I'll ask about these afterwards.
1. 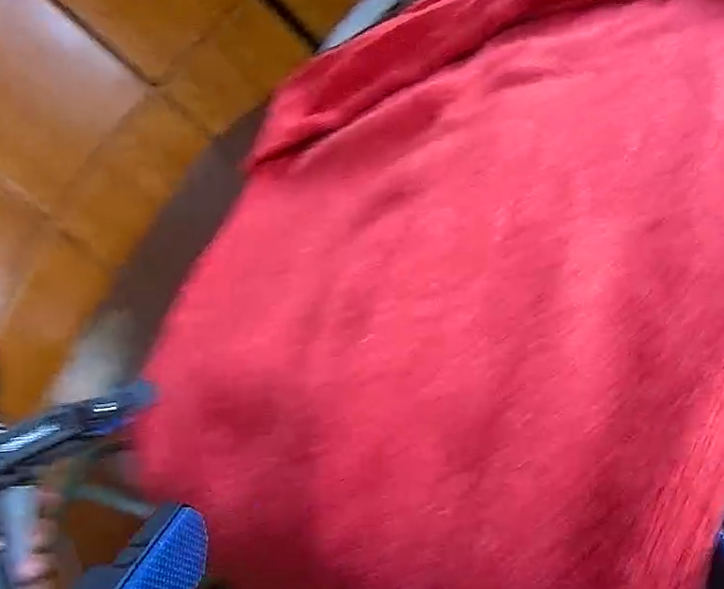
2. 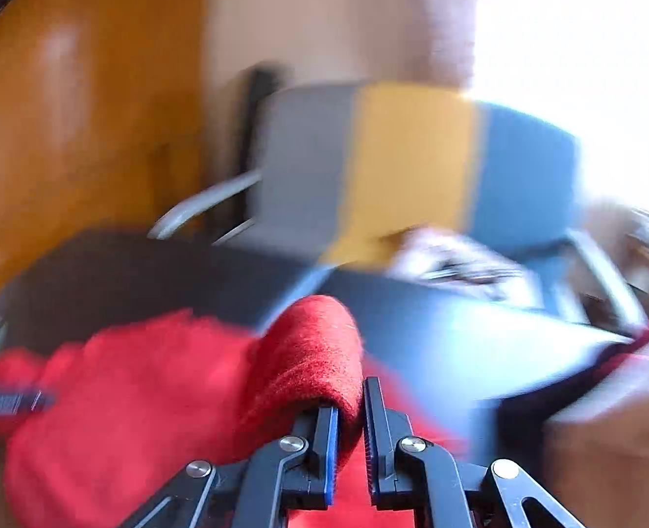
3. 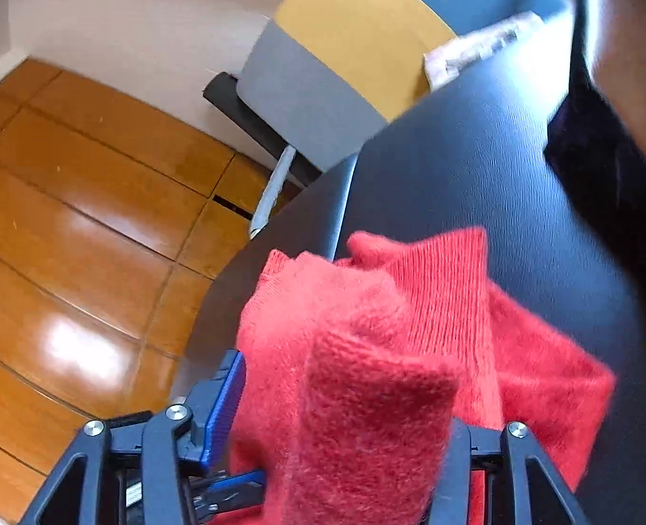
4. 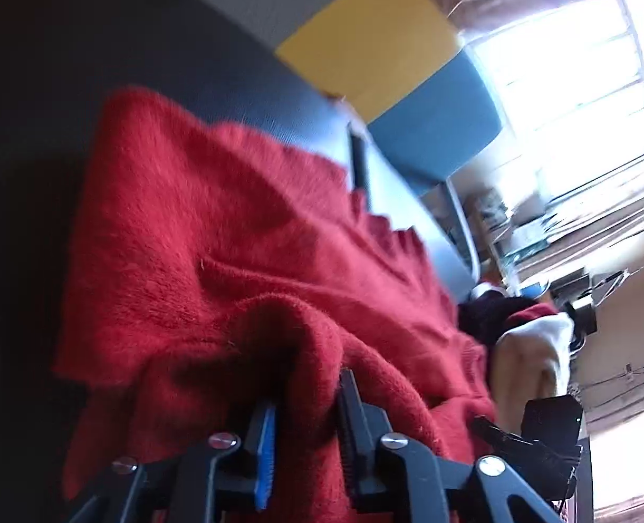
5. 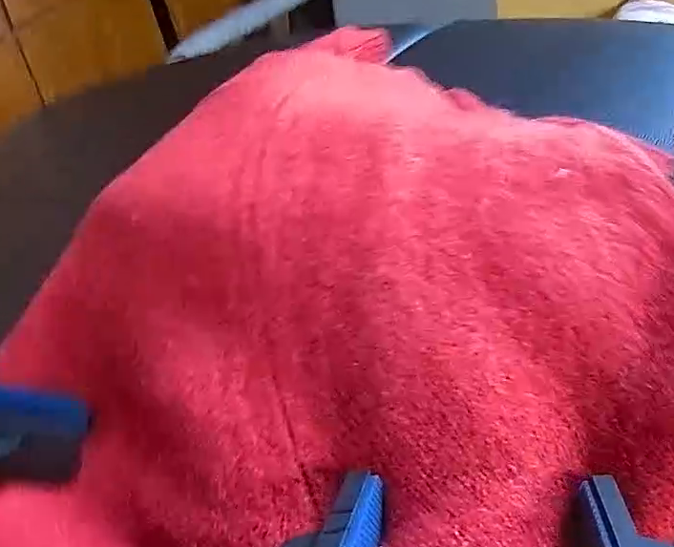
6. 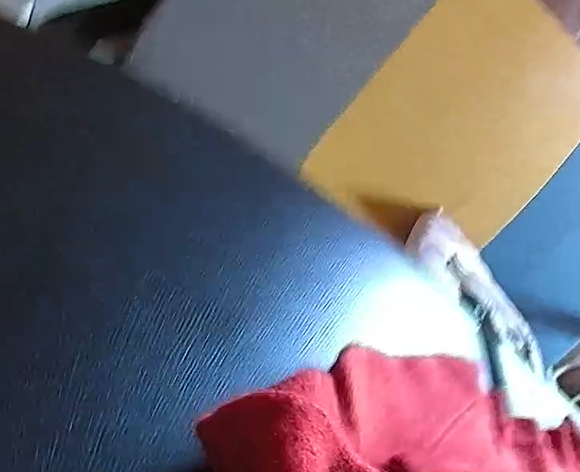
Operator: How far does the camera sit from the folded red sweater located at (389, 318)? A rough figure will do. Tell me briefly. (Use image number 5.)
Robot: Approximately 13 centimeters.
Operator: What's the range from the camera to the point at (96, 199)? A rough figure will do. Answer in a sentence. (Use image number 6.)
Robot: It's roughly 23 centimeters from the lens.
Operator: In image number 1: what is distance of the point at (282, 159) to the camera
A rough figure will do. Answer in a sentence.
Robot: I'd say 45 centimeters.
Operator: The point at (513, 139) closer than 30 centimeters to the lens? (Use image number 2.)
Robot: no
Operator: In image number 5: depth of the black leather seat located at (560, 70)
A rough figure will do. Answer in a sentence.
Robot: The camera is 36 centimeters from the black leather seat located at (560, 70).
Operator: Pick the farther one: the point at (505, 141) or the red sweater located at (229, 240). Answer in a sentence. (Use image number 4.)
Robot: The farther one is the point at (505, 141).
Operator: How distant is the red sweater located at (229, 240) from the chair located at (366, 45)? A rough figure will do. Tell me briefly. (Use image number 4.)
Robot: Straight line: 90 centimeters.
